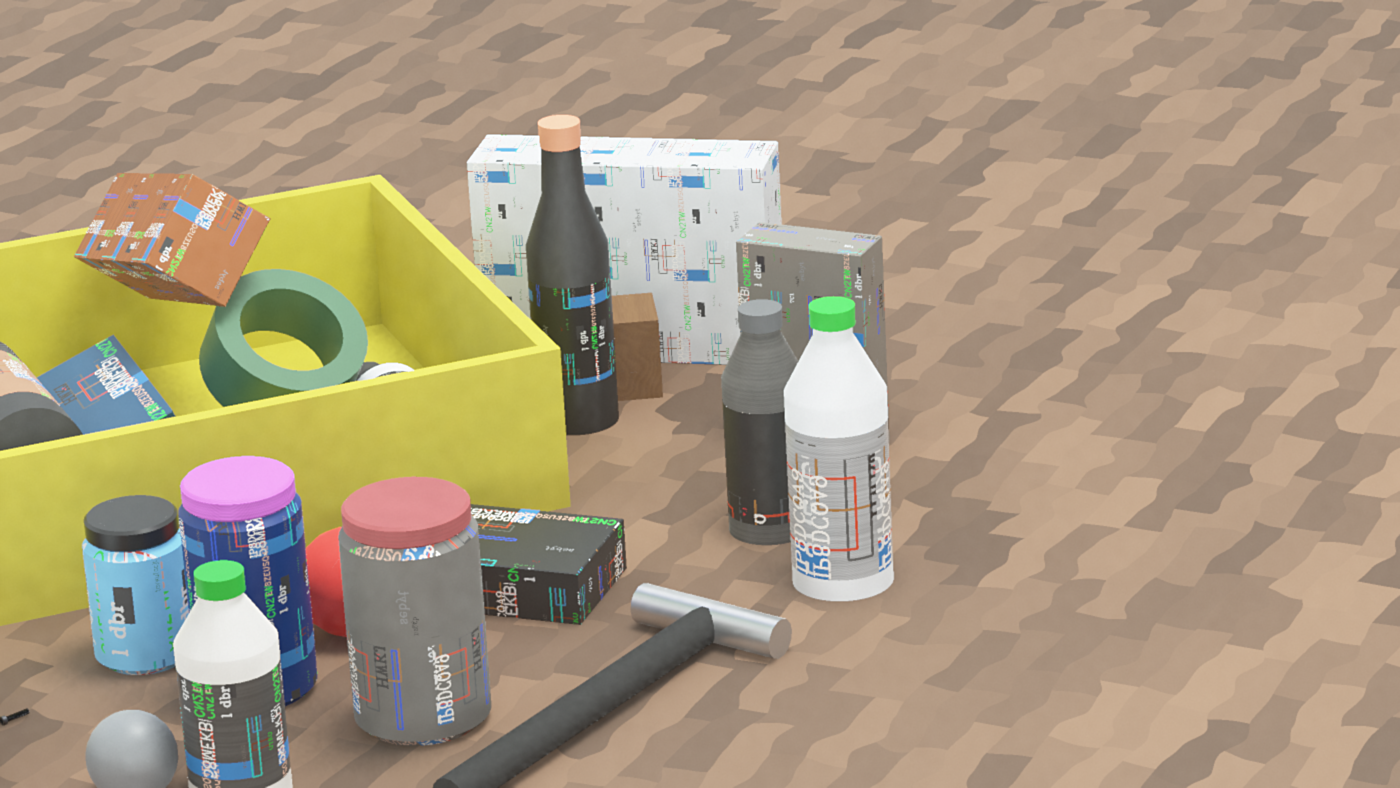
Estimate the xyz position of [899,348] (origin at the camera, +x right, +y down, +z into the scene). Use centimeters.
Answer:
(15.1, -3.4, 333.0)

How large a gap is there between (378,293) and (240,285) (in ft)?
0.885

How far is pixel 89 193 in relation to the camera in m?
3.738

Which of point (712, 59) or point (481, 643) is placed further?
point (712, 59)

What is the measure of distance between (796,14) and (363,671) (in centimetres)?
146.8

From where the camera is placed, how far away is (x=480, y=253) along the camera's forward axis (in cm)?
332.2

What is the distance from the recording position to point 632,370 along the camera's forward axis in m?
3.254

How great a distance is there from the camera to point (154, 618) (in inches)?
112.57

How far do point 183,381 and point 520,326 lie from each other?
363 millimetres

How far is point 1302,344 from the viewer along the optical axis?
3.298 meters

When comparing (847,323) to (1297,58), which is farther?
(1297,58)

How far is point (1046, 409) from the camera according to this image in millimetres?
3208

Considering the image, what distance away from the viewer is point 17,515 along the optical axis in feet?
9.629

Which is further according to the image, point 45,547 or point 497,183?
point 497,183

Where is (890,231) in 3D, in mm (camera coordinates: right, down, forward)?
(154, -131, 3559)

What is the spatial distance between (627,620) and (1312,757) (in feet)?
1.587

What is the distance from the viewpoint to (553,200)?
3.153m
